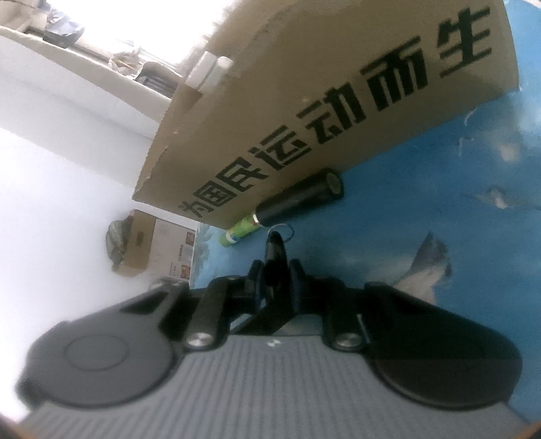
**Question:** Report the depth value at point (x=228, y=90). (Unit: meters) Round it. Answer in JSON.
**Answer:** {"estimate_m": 0.11}

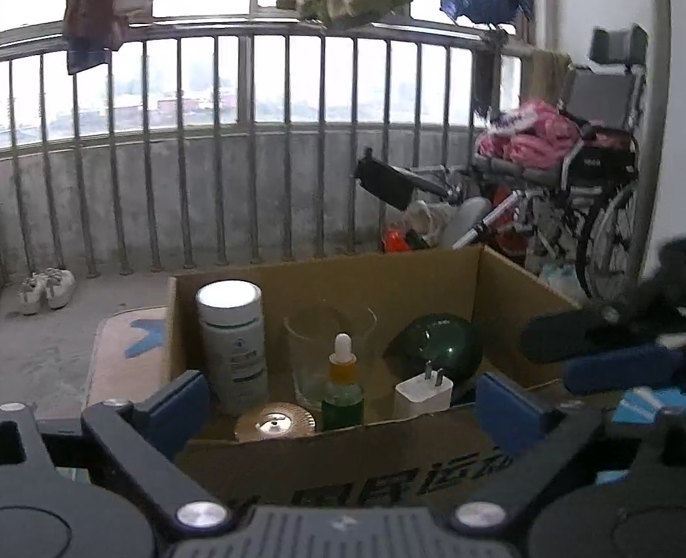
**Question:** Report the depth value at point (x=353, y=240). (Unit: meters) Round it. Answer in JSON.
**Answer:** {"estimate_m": 2.25}

